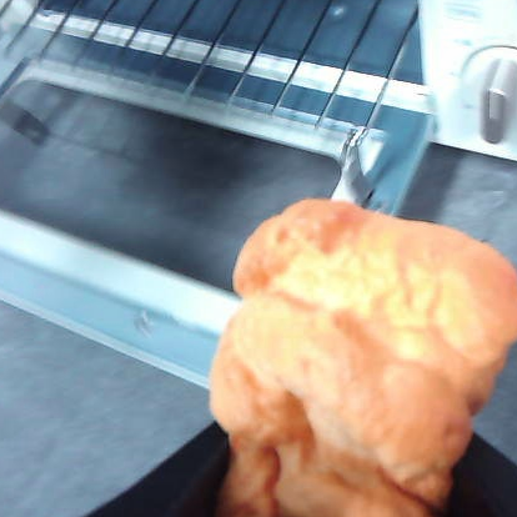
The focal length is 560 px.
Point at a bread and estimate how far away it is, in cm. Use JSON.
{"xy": [361, 364], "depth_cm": 8.5}
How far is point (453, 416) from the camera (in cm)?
8.6
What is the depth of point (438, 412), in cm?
8.4
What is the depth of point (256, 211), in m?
0.33
